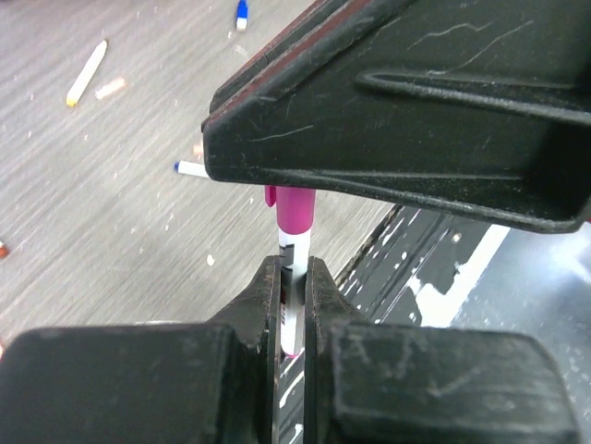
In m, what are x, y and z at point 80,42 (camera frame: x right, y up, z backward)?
(-0.243, 0.205, -0.403)

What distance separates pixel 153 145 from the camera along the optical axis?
0.397 metres

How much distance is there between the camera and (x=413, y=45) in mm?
62

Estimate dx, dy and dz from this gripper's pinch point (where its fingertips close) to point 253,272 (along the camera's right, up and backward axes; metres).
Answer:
(-0.043, -0.035, -0.242)

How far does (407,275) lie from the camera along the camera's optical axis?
0.424 metres

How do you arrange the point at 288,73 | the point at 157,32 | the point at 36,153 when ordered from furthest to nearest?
the point at 157,32 → the point at 36,153 → the point at 288,73

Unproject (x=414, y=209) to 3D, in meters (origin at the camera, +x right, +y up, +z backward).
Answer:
(0.146, 0.017, -0.444)

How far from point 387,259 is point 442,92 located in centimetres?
37.4

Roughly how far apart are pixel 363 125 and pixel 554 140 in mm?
41

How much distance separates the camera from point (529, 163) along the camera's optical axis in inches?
3.08

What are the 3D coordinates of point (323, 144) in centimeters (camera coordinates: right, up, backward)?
(0.6, 1.6, -7.3)

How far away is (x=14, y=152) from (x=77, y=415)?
44.2 centimetres

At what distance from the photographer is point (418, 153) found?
0.075 metres

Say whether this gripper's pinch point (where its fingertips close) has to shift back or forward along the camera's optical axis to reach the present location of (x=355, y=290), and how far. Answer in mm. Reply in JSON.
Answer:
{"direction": "forward", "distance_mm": 260}

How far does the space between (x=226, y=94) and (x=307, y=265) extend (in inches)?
2.74

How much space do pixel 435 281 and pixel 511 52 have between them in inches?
15.72

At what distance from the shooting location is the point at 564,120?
0.066 metres

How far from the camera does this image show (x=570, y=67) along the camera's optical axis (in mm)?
66

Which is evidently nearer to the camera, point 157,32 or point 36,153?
point 36,153

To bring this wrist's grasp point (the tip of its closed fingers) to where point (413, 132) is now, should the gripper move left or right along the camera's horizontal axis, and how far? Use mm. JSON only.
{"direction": "right", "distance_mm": 26}

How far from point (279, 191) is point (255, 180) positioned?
0.77 inches

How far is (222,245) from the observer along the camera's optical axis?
1.280ft

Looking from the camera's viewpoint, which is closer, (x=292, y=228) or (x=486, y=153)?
(x=486, y=153)

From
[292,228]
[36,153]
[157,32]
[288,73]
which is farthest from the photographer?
[157,32]

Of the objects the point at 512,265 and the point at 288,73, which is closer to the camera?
the point at 288,73

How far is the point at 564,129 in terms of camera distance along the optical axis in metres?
0.073

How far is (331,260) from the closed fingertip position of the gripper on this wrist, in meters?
0.266
